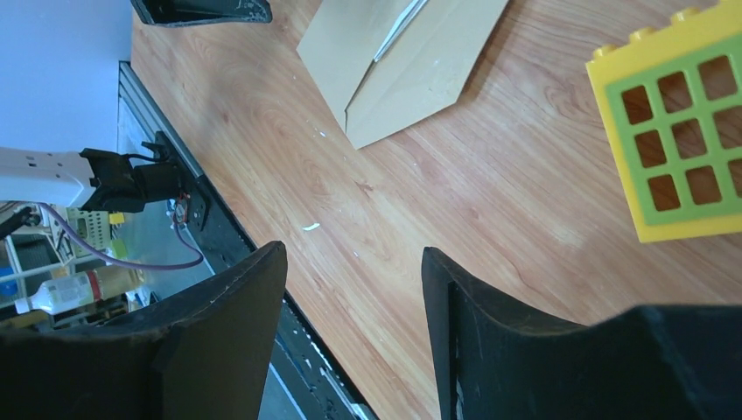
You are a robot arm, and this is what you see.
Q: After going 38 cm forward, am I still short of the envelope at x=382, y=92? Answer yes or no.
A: No
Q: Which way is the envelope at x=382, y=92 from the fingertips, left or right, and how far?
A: 1.8 cm to the right, roughly.
